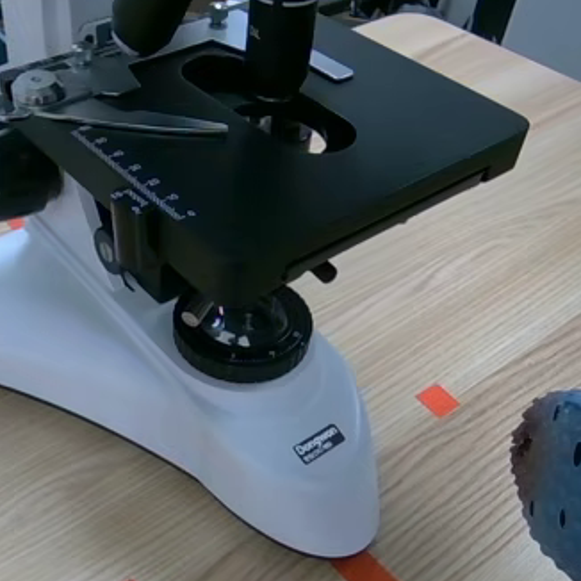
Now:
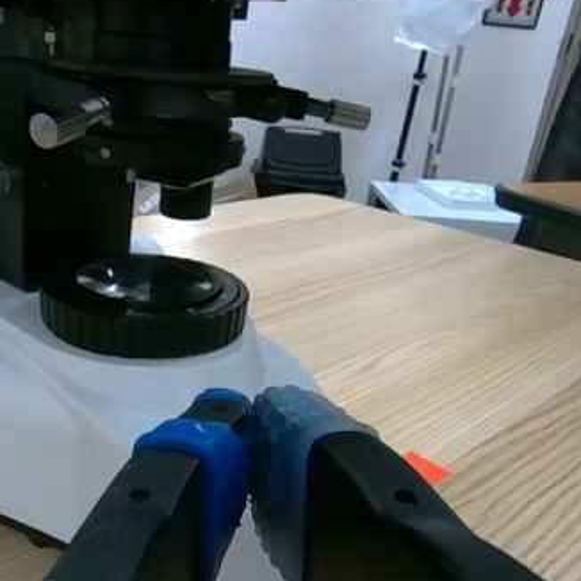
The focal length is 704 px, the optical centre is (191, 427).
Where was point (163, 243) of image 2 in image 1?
hidden
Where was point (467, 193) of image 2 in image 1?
out of view
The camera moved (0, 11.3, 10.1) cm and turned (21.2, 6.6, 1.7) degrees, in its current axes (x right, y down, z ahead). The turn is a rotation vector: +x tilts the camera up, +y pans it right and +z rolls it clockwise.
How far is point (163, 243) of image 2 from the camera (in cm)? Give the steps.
Match in image 1: hidden, so can't triangulate
Depth by eye ~ 56.1 cm
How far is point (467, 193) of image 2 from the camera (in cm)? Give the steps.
Match in image 1: out of view, so can't triangulate
Depth by eye ~ 170.7 cm
